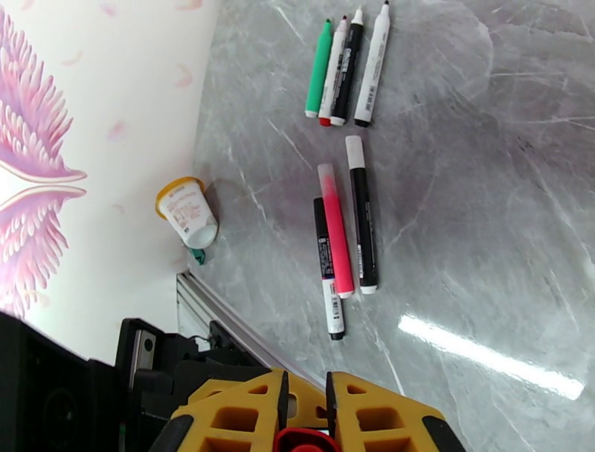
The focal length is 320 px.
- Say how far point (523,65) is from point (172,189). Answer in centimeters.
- 52.0 cm or so.
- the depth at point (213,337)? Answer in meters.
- I'd say 0.543 m.
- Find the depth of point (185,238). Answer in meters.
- Looks like 0.483 m.
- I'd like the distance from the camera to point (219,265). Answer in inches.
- Somewhere near 20.8 in.
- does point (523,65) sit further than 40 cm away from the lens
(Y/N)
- N
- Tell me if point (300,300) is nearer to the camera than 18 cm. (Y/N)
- N
